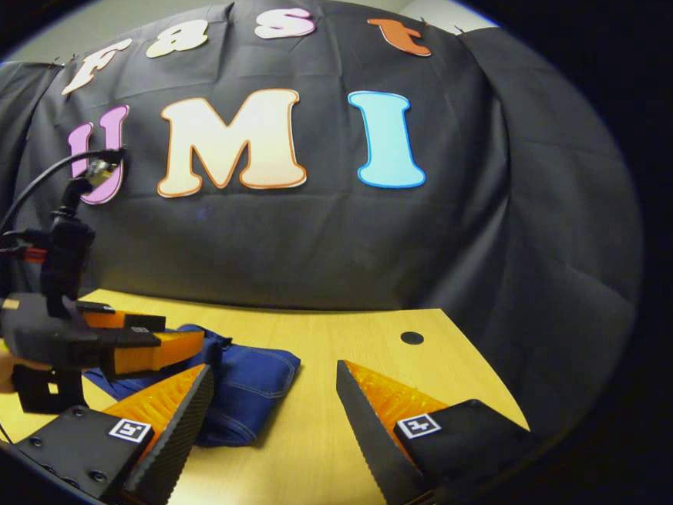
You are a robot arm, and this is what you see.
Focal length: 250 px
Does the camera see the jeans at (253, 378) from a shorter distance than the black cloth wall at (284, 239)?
Yes
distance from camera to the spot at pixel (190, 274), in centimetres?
55.8 cm
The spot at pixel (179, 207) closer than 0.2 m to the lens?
No
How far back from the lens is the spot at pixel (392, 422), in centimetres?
8.0 cm
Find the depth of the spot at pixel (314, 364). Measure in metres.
0.418 m
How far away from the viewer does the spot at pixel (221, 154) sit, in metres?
0.488 m
